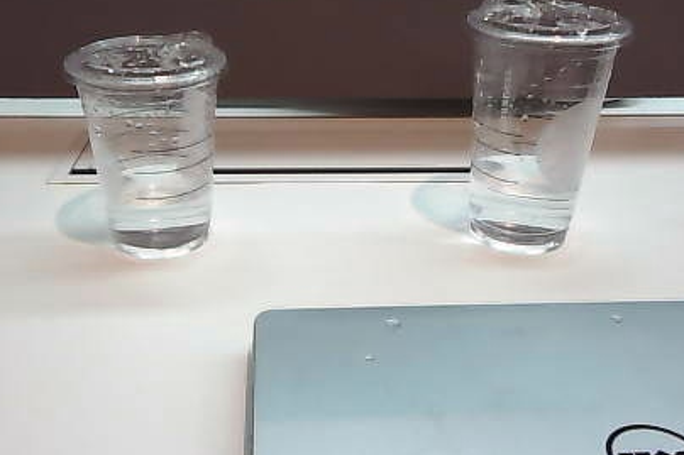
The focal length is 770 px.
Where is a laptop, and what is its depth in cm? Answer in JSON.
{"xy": [552, 449], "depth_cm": 31.3}
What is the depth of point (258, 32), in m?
0.691
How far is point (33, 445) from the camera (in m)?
0.339
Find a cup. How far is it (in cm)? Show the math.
Position in the image: (148, 146)
Opposite edges: (138, 257), (145, 36)
Apparent size = √((145 - 138)² + (257 - 36)²) = 221 px
Physical size ≈ 14.0 cm
Depth = focal length · physical size / apparent size = 770 · 14.0 / 221 = 48.8 cm
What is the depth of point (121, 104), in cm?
43.7
